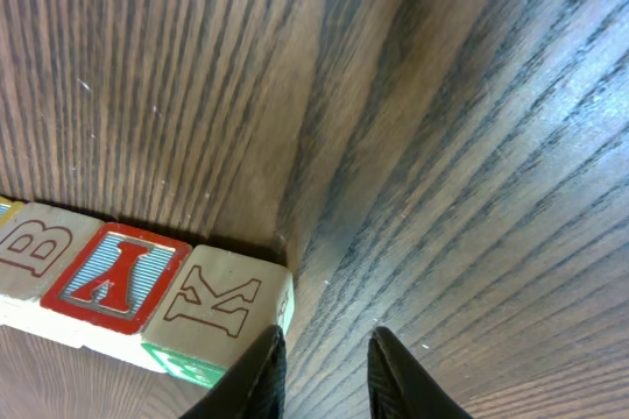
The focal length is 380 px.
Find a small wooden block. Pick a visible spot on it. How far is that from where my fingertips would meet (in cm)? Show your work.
Where the fingertips would meet: at (323, 346), depth ≈ 9.5 cm
Small wooden block: at (9, 271), depth ≈ 10.7 cm
Ahead = object depth - fingertip depth = 10.7 - 9.5 = 1.2 cm
Right of the fingertips ≈ -8.9 cm
Down from the fingertips ≈ -1.7 cm
Total distance = √(ahead² + right² + down²) = √(1.2² + (-8.9)² + (-1.7)²) = 9.1 cm
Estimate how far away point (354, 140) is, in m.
0.081
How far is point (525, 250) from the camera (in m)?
0.091
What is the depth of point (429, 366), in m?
0.141
